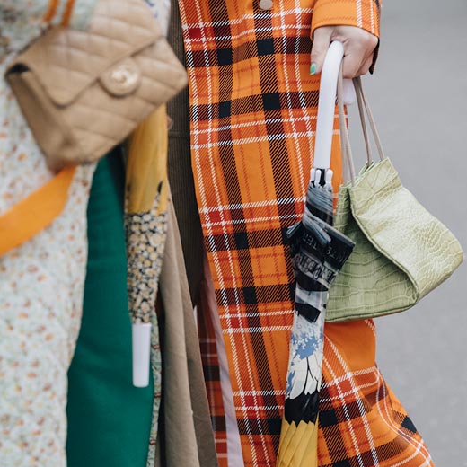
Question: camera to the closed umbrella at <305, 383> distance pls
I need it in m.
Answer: The camera is separated from the closed umbrella at <305, 383> by 2.153 m.

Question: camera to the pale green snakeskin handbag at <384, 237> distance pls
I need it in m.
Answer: The camera is separated from the pale green snakeskin handbag at <384, 237> by 2.117 m.

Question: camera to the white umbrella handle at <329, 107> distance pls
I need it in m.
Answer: The camera is separated from the white umbrella handle at <329, 107> by 2.081 m.

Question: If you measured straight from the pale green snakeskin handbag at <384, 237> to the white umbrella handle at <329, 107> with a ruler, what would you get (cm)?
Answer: distance from the pale green snakeskin handbag at <384, 237> to the white umbrella handle at <329, 107> is roughly 18.1 cm

